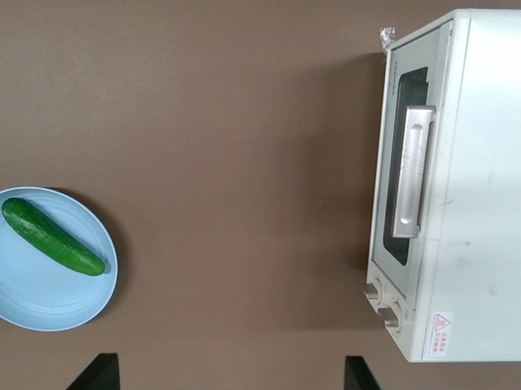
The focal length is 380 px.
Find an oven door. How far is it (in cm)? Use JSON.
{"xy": [406, 180], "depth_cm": 38.4}
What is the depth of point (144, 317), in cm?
61.7
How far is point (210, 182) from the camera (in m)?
0.566
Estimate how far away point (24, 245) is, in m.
0.569
